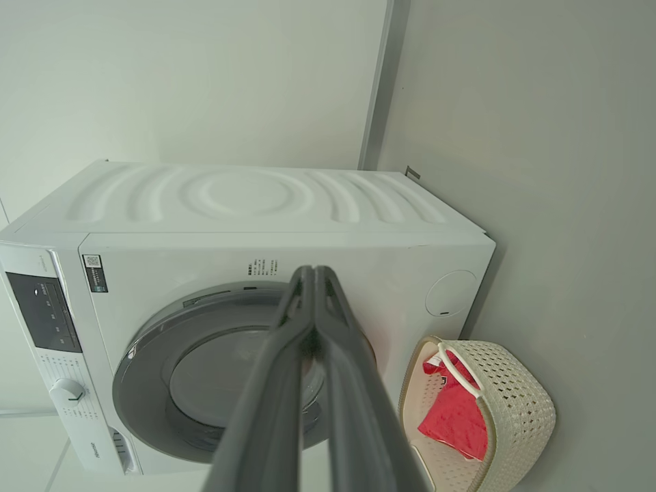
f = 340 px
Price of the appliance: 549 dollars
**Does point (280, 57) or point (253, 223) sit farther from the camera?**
point (280, 57)

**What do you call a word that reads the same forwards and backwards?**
A palindrome

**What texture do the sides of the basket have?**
Rows of small holes

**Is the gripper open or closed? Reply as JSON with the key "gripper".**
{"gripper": "closed"}

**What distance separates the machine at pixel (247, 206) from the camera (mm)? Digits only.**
513

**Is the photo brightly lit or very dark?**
Brightly lit

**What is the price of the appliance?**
549 dollars

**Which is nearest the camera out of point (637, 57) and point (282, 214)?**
point (637, 57)

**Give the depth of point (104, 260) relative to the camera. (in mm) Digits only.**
374

